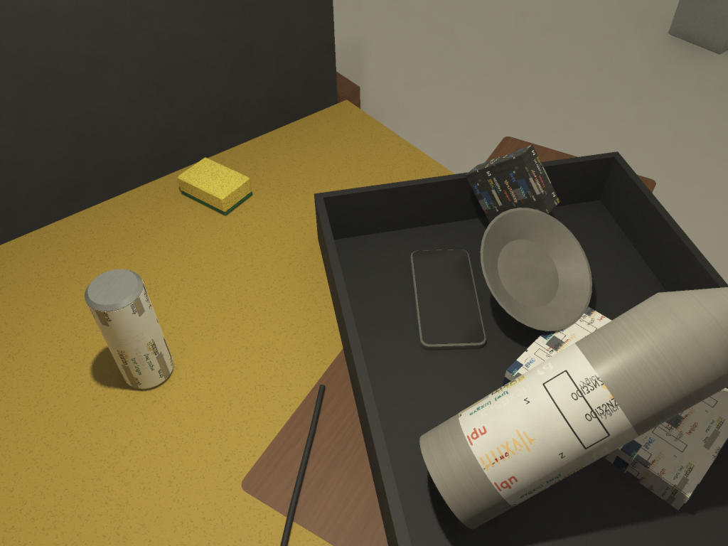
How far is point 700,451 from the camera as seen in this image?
58.0 centimetres

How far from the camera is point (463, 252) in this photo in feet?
2.60

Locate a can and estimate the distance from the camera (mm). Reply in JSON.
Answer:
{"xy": [130, 328], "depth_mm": 599}

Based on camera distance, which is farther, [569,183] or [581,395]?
[569,183]

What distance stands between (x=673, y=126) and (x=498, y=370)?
2.20 meters

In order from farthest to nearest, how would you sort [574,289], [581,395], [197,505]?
[574,289], [197,505], [581,395]

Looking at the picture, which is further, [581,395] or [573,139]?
[573,139]

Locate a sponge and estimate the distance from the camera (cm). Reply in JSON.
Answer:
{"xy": [215, 185], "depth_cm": 85.8}

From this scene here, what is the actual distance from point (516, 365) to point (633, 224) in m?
0.28

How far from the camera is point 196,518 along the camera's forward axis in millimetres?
574

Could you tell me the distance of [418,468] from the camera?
0.60 metres

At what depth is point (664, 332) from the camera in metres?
0.48

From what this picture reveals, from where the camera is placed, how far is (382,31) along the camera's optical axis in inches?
120.70

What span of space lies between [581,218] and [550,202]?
0.14 metres

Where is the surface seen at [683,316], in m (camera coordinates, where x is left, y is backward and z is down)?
(-0.240, -0.478, 0.032)

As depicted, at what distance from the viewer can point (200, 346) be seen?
0.71m

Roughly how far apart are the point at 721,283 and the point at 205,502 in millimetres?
562

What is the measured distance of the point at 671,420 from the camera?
1.978ft

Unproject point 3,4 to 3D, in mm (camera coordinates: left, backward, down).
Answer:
(405, -714, -302)
